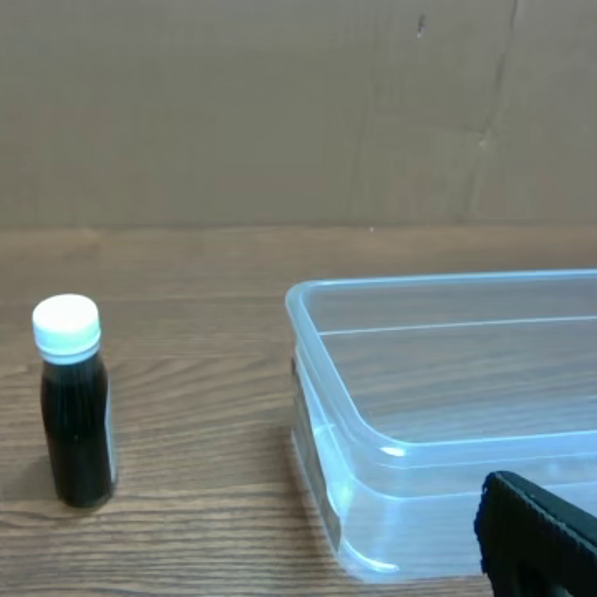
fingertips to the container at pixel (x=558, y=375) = 34.7 cm
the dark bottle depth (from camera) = 25.3 cm
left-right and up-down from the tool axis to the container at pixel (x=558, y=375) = 22.6 cm to the right, 13.0 cm down
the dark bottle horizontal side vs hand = left
